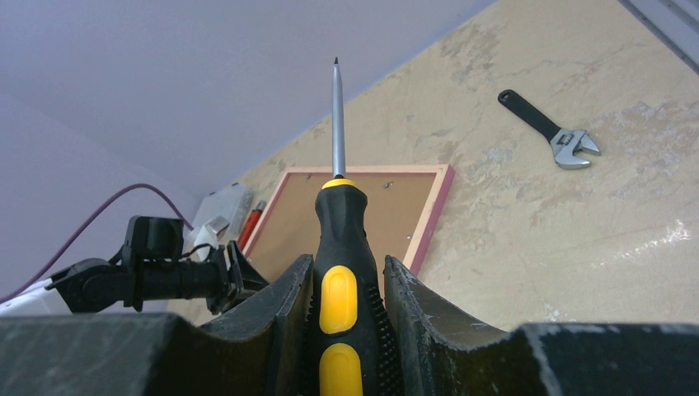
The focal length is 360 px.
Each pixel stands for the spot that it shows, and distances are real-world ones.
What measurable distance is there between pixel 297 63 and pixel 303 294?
2.473 ft

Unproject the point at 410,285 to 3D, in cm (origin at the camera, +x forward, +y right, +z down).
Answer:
(10.7, 1.6, 2.4)

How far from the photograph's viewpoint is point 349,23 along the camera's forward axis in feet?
2.32

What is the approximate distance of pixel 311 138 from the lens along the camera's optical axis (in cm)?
87.3

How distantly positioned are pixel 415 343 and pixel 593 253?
0.36 m

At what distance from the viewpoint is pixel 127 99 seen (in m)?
0.85

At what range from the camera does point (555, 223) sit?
1.297ft

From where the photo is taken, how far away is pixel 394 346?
0.10m

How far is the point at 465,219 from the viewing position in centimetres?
47.4

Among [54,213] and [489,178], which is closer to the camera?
[489,178]

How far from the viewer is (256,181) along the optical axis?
37.47 inches

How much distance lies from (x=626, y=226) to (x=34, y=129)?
118.1 centimetres

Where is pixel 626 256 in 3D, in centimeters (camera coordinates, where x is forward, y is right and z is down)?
(33.7, 25.8, 5.1)

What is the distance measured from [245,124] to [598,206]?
0.79 meters

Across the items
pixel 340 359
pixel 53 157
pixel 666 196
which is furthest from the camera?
pixel 53 157

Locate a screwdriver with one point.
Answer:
[336,124]

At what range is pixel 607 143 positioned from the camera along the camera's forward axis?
1.314ft

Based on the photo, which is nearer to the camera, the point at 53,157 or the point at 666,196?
the point at 666,196
